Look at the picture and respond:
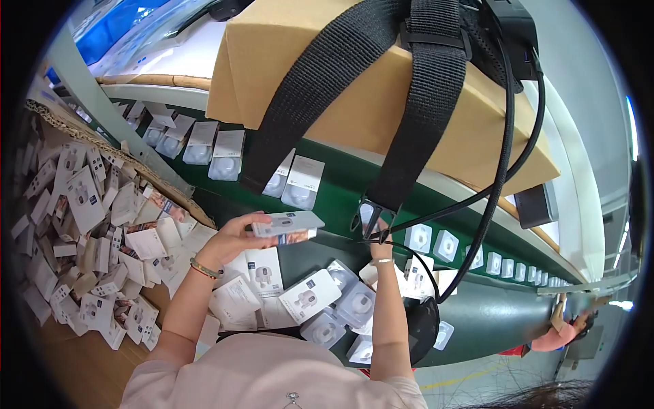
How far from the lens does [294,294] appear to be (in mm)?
461

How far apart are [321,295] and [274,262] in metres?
0.140

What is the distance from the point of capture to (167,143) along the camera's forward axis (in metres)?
0.516

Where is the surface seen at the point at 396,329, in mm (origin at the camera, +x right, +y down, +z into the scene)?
(140, 243, 346)

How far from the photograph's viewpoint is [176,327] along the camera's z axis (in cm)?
24.4

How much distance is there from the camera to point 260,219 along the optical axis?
0.397m

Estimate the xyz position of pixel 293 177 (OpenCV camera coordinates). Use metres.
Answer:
(-0.088, -0.080, 0.566)

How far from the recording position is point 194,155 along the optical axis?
546 millimetres

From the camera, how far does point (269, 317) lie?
1.482 ft

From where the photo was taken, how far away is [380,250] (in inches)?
17.25

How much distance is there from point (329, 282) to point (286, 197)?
25.3 cm

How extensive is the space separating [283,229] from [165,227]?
0.294 m

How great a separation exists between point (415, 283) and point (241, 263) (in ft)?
1.586

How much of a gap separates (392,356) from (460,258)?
0.529 meters

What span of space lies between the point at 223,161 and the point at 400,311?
59.3cm

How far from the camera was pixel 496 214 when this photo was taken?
202 millimetres

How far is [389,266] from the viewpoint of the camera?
0.421 m

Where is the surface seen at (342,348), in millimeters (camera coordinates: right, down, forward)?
(47, 396, 487)
